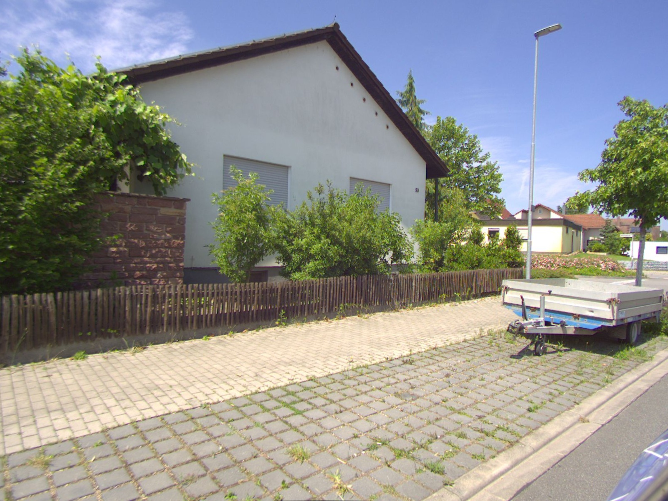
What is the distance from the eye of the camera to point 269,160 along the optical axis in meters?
10.0

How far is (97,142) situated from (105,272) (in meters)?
2.02

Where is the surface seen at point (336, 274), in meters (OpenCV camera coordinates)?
(0.05, 0.45, 7.89)

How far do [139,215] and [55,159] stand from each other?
1.67 m

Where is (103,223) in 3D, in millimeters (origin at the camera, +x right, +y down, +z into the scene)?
(-3759, -413, 6656)

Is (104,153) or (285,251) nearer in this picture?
(104,153)

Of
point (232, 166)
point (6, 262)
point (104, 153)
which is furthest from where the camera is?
point (232, 166)

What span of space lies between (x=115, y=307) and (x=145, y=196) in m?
2.54

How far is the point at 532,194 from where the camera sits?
13305 millimetres

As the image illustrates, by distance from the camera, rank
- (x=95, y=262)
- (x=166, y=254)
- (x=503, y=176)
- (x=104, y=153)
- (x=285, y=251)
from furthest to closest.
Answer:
(x=503, y=176) > (x=285, y=251) > (x=166, y=254) > (x=95, y=262) > (x=104, y=153)

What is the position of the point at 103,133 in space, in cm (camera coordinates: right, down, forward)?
(-378, -185, 669)

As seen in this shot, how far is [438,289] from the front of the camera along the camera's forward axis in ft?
32.6

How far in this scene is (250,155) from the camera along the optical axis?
967 centimetres

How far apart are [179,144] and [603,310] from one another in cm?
748

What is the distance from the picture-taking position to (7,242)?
458 cm

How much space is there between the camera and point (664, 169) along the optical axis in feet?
24.5

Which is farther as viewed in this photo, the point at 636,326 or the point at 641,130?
the point at 641,130

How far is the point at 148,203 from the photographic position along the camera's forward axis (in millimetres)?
7126

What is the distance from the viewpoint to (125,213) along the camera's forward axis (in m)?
6.87

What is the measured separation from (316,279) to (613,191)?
6.60 m

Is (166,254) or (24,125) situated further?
(166,254)

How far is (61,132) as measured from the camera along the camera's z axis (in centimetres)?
531

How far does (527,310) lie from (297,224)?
445 centimetres
